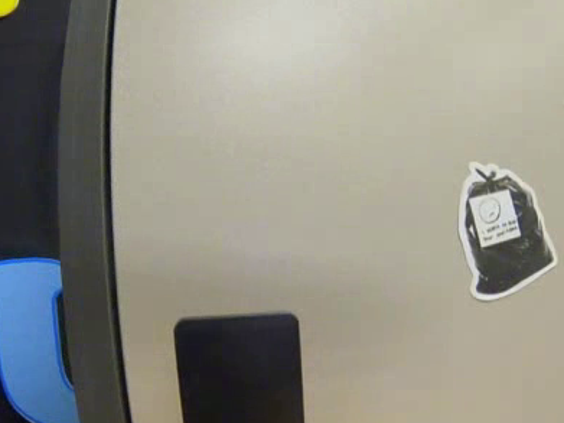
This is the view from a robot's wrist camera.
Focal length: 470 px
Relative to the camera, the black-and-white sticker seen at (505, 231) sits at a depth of 14.3 cm.
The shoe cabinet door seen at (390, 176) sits 14.0 cm from the camera.
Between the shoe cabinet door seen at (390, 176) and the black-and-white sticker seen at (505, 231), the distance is 4.4 cm.
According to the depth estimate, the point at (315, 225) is 13.5 cm from the camera.
